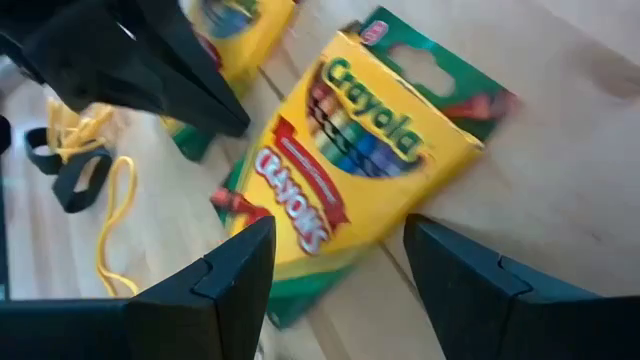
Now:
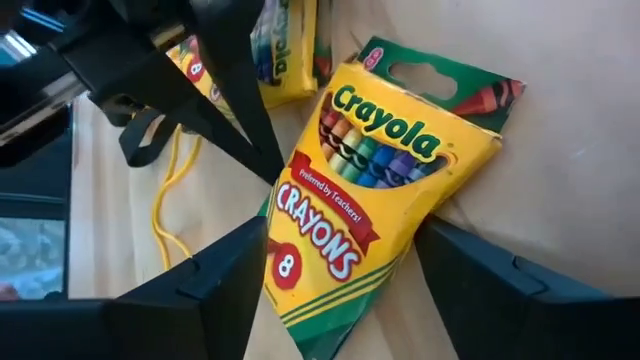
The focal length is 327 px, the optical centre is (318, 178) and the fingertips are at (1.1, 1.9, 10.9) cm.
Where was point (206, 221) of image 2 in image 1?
[149, 255]
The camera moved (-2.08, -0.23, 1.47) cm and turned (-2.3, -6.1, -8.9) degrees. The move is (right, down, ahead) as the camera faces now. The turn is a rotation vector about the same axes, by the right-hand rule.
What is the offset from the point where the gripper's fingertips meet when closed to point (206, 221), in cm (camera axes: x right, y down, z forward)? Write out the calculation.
Same point in image 1: (149, 255)
Lens distortion: small, but the shift is too small to rely on once the turn is undone
Depth by eye ≈ 20.2 cm
Right of the camera = (x − centre x) × depth ÷ focal length = (206 − 318) × 20.2 ÷ 327 = -6.9 cm
Down from the camera = (y − centre y) × depth ÷ focal length = (221 − 178) × 20.2 ÷ 327 = 2.7 cm
From the fingertips = (right, down, depth) − fingertips = (-6.9, 2.7, 20.2) − (1.1, 1.9, 10.9) = (-8.0, 0.8, 9.3) cm
Between the fingers? no
